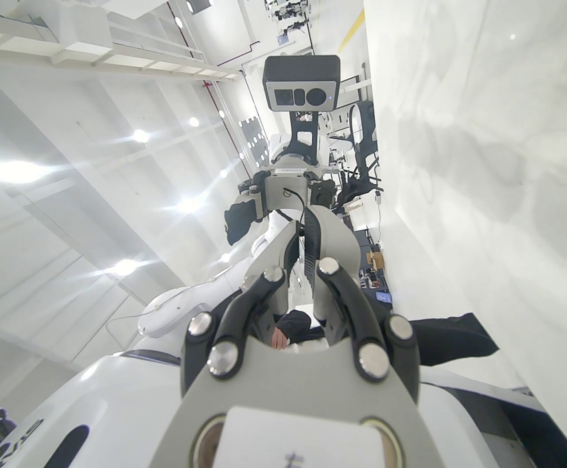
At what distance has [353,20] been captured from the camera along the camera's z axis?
109.40 inches

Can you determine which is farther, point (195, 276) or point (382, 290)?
point (195, 276)

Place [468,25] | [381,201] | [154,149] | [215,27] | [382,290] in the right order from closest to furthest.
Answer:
[468,25], [381,201], [382,290], [154,149], [215,27]

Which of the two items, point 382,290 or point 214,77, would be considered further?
point 214,77

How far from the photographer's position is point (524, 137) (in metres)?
0.11

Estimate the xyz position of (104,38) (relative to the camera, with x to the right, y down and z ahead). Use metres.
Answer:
(-3.521, -3.235, 3.507)

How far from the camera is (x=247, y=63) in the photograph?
6.04 meters

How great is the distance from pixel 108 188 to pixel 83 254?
1280mm

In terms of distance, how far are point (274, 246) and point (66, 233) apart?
5.22m

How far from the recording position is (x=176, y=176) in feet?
15.98

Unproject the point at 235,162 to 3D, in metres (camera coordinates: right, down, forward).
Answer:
(-2.170, -1.860, 6.545)

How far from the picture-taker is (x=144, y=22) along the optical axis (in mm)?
4465

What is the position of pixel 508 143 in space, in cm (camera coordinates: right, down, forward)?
(12.7, -4.6, 12.0)

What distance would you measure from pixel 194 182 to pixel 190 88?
9.082 feet

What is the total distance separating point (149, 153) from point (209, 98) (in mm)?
2943

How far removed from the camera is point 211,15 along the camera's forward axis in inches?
212.26

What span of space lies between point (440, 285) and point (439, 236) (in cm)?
190.5

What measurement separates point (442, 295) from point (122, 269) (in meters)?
5.40

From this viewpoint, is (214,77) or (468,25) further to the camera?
(214,77)

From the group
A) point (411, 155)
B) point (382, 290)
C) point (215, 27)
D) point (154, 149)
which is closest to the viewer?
point (411, 155)

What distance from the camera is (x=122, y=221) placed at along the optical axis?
3.86 m

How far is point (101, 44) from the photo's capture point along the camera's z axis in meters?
3.48

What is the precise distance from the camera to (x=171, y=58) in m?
4.63
